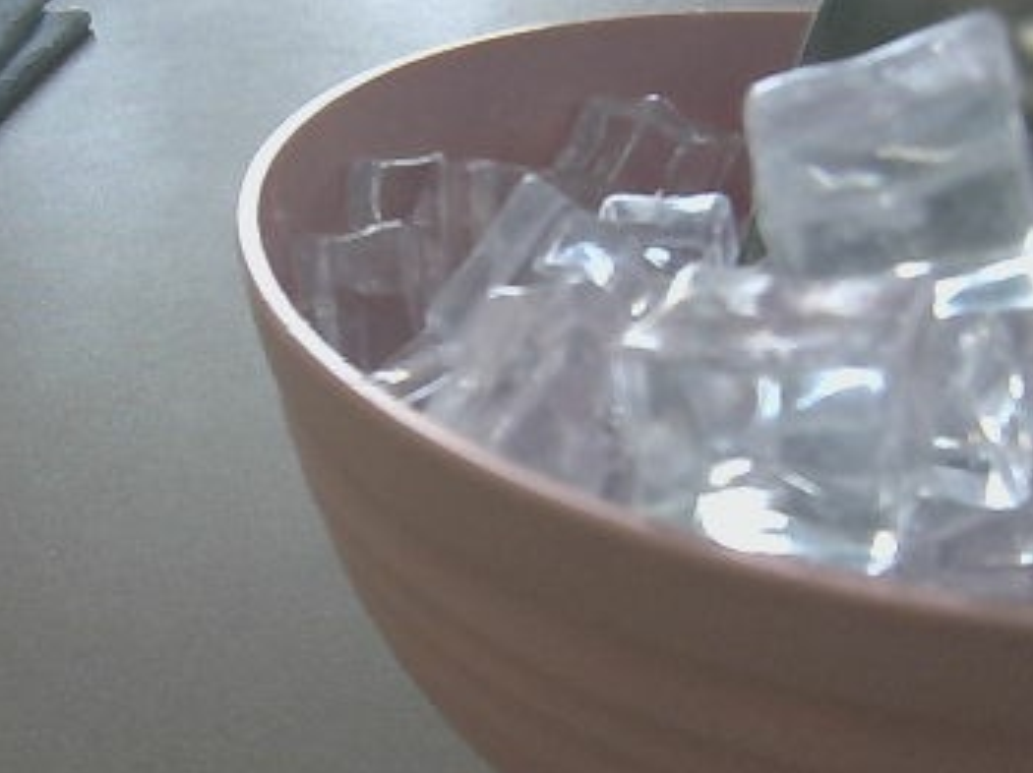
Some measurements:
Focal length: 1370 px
<question>Which image direction, left or right, takes a centred tool toward the ice at column 889, row 154?</question>
<answer>Right</answer>
<question>If the ice at column 889, row 154 were nudged away from the picture's centre line, which way would it travel, left or right?</question>
<answer>Right</answer>
